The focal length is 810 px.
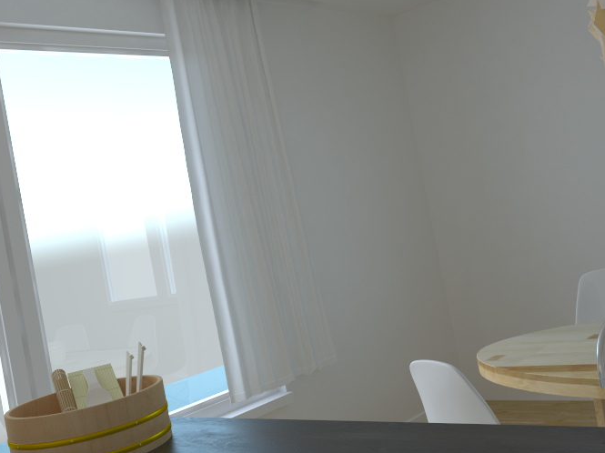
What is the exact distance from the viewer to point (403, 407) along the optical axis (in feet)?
16.5

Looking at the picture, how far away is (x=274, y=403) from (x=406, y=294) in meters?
1.42

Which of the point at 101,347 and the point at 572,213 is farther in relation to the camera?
the point at 572,213

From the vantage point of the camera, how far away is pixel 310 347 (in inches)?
169

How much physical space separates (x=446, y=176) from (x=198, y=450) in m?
3.93

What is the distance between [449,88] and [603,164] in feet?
3.76

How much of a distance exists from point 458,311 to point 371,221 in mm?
995

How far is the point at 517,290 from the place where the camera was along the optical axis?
17.1 ft

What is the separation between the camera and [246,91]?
14.1ft

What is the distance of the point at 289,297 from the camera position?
4.28 metres

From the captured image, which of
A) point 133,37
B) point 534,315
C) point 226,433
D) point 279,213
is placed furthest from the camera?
point 534,315

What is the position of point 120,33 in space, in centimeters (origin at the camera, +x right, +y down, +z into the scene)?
(-87, -93, 385)

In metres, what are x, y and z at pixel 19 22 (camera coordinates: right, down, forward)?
(-1.21, -0.87, 3.42)

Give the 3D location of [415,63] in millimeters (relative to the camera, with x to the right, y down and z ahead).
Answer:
(778, -1125, 5492)

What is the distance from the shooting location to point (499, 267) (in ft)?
17.3

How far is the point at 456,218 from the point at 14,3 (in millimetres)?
3174

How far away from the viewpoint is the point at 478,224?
17.5ft

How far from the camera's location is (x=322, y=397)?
4498 millimetres

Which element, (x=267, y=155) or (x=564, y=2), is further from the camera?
(x=564, y=2)

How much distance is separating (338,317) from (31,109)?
2.10 meters

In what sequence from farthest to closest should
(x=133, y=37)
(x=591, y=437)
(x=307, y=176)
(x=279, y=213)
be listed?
(x=307, y=176) → (x=279, y=213) → (x=133, y=37) → (x=591, y=437)

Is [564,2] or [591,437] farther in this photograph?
[564,2]

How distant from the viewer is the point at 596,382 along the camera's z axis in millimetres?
2632
